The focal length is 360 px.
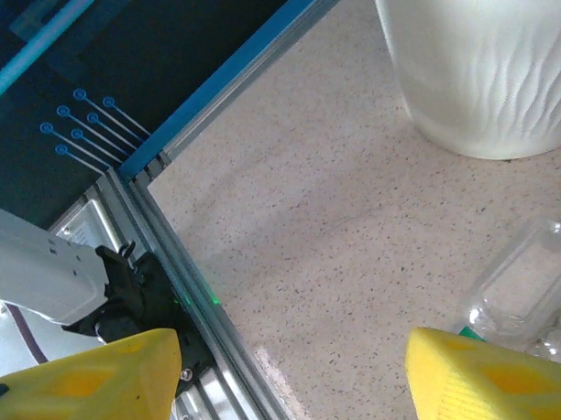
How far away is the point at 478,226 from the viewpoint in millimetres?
368

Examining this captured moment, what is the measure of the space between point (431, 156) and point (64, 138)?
21.68 inches

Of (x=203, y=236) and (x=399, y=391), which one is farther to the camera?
(x=203, y=236)

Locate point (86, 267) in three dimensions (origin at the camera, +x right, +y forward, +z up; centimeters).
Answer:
(-18.4, 34.1, -5.5)

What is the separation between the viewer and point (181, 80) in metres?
0.635

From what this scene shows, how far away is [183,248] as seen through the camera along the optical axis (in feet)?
1.701

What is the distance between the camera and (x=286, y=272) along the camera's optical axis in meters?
0.437

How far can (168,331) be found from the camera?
0.087 meters

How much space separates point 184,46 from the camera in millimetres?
598

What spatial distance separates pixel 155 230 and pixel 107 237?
94 millimetres

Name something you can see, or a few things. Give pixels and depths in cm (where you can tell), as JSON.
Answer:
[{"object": "bin", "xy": [487, 64], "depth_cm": 26.1}, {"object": "crushed clear bottle", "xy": [523, 283]}]

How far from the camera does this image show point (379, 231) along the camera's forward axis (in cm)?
41.0

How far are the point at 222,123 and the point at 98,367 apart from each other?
0.544 meters

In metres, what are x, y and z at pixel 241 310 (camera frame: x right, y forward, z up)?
(-0.048, 0.442, -0.124)

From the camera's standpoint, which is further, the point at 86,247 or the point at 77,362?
the point at 86,247

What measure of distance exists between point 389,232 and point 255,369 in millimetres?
218

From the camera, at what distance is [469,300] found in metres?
0.300
